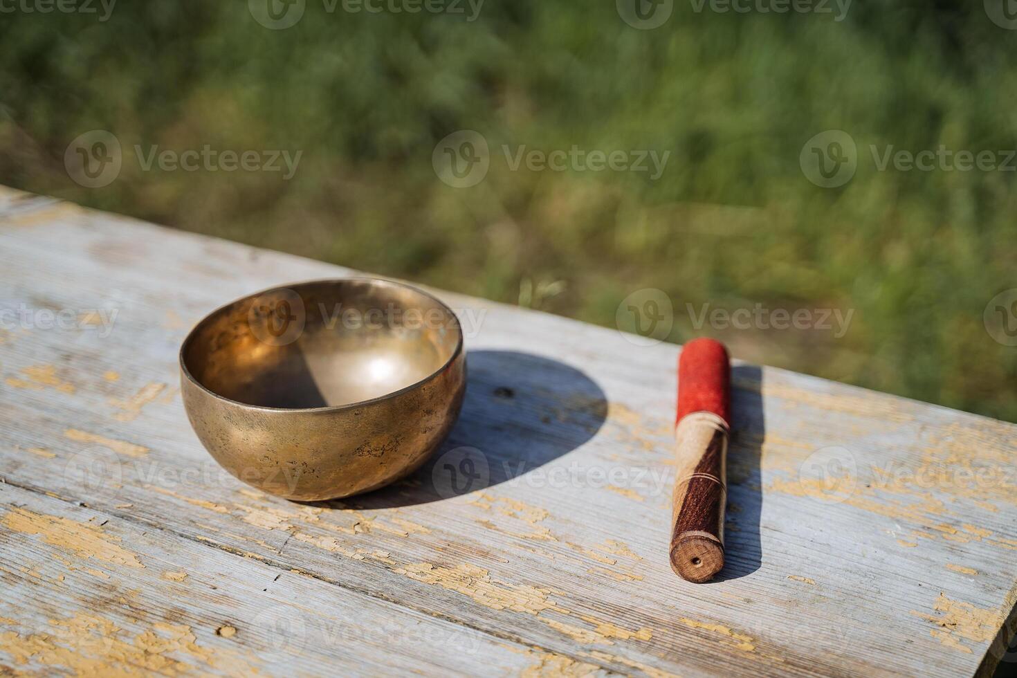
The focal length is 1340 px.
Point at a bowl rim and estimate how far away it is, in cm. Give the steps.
Location: (326, 407)
Edges: (177, 361), (462, 331)
Span in the image = sqrt((462 - 177)**2 + (361 - 331)**2) = 287 px
Actual span ~ 13.1 cm
Depth = focal length * actual span / span in the image = 1340 * 13.1 / 287 = 61.2 cm
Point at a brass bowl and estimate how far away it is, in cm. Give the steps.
Location: (324, 385)
Edges: (184, 402), (465, 368)
Span in the image = sqrt((465 - 184)**2 + (402 - 368)**2) = 283 px
Actual span ~ 14.1 cm
Depth = focal length * actual span / span in the image = 1340 * 14.1 / 283 = 66.8 cm
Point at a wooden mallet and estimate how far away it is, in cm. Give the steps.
Location: (700, 461)
Edges: (696, 580), (706, 339)
Span in the image = sqrt((706 - 696)**2 + (580 - 339)**2) = 241 px
Actual span ~ 11.3 cm
Depth = focal length * actual span / span in the image = 1340 * 11.3 / 241 = 62.8 cm
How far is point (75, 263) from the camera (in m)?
0.844
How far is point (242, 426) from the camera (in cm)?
58.1
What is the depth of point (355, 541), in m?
0.605
